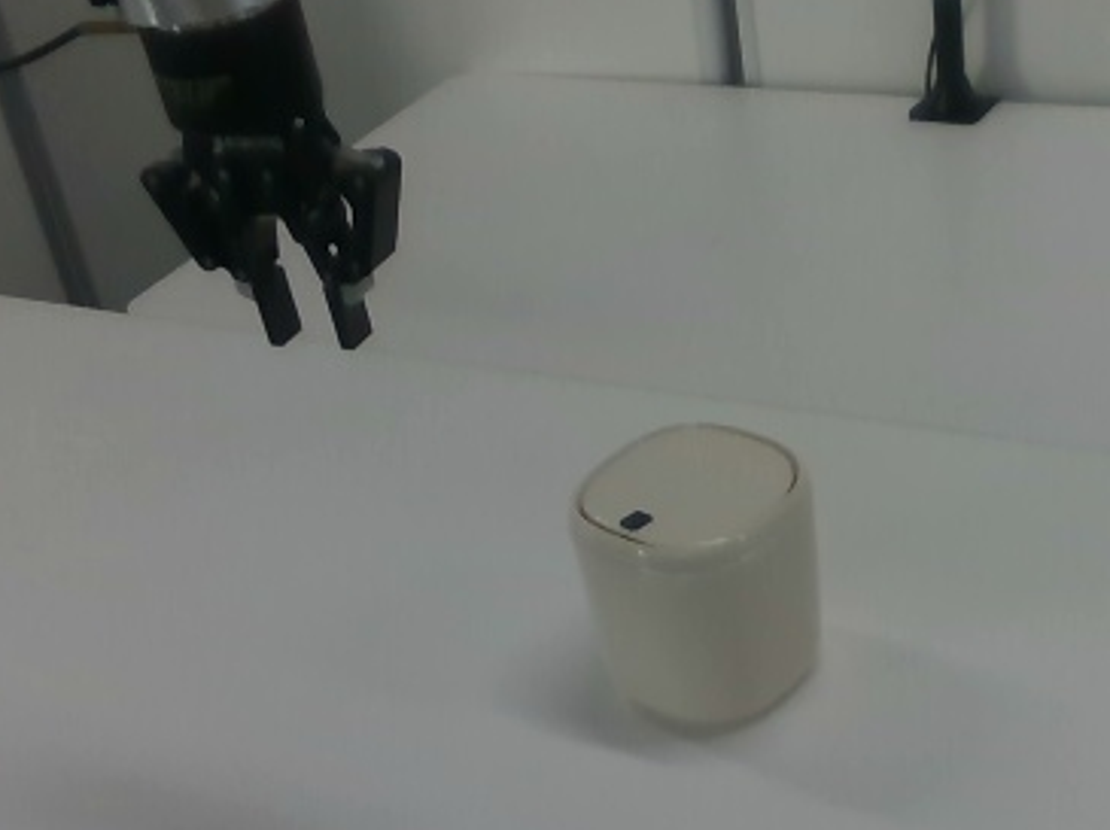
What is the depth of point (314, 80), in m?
0.87
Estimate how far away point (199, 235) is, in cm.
92.9
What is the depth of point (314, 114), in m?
0.87
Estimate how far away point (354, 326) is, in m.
0.93
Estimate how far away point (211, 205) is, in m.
0.94
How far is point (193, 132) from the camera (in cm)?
86.0
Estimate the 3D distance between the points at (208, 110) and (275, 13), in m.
0.06
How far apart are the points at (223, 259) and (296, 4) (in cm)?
14.3
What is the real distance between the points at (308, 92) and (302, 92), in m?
0.004
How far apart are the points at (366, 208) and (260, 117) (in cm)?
6.4
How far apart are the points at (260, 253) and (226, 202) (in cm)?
4.3
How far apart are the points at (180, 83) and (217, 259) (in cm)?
11.1
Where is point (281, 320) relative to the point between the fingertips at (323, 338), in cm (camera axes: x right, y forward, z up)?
-2.2, -0.1, 0.9
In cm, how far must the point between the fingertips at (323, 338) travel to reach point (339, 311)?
3.4
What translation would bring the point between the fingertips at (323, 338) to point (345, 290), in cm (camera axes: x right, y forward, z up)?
1.7, -3.4, 2.1
